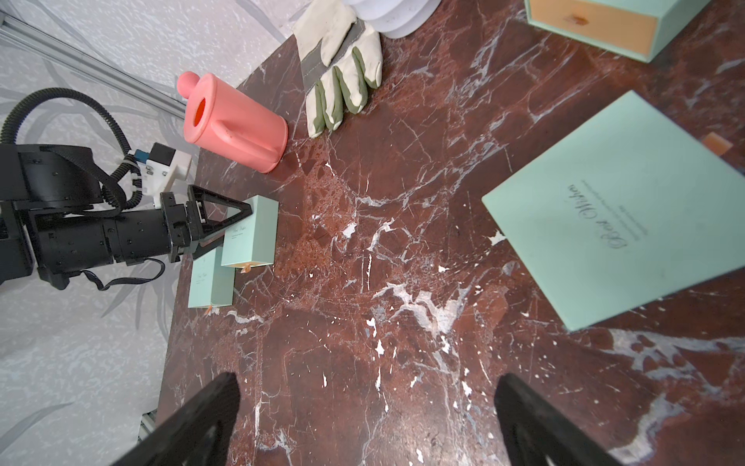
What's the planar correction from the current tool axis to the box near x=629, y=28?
right: 160 mm / up: 121 mm
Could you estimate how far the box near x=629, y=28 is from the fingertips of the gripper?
241 mm
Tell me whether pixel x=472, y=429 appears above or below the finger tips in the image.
below
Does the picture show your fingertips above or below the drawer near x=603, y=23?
below
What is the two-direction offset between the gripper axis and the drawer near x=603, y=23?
right: 154 mm / up: 126 mm
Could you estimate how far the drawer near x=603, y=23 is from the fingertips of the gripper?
247 mm
